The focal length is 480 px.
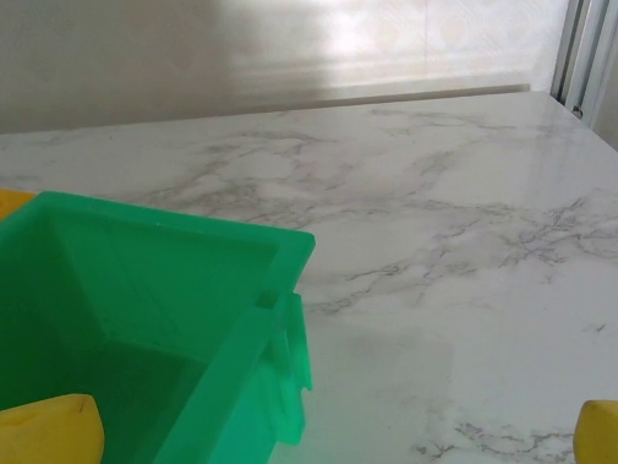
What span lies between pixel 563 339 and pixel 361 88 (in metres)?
0.330

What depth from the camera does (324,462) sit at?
183 mm

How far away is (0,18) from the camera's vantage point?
1.385 ft

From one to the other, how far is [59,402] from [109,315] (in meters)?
0.146

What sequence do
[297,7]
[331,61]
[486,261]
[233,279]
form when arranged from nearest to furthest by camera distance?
[233,279], [486,261], [297,7], [331,61]

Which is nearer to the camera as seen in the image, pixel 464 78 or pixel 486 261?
pixel 486 261

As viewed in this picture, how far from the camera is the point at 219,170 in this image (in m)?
0.374

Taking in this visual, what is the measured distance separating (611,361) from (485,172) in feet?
0.563

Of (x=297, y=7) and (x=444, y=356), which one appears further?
(x=297, y=7)

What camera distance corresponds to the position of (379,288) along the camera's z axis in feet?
0.843

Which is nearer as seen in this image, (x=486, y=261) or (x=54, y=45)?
(x=486, y=261)

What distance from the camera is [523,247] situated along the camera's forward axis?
0.896ft

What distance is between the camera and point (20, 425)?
0.079 m

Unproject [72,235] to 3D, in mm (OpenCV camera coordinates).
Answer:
(-96, 2, 200)

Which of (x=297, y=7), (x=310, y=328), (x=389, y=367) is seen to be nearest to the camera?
(x=389, y=367)

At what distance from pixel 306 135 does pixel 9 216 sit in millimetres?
260

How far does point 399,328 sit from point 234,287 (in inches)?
3.49

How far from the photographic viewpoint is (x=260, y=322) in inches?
5.45

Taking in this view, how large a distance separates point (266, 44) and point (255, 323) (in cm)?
36.8

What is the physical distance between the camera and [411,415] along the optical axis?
195 mm

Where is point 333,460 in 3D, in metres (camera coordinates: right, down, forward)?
(0.010, 0.088, 0.183)

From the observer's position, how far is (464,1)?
43.3 cm

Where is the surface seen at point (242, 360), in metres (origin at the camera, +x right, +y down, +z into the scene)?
(-0.017, 0.034, 0.129)
